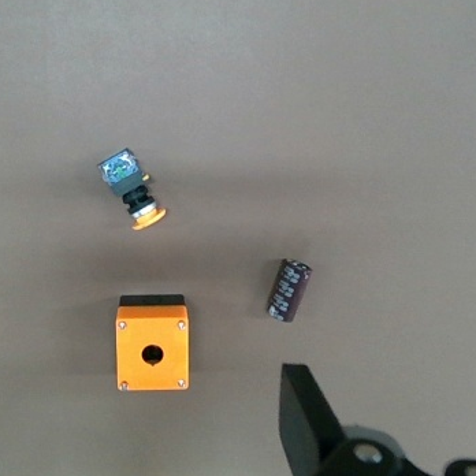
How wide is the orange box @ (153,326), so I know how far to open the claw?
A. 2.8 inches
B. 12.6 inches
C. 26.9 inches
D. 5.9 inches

A.

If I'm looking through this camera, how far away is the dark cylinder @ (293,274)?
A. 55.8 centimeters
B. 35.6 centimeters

A.

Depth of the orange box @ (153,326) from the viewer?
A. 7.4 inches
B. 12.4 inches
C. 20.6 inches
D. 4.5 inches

C.

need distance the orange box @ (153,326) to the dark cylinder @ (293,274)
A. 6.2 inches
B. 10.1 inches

A.

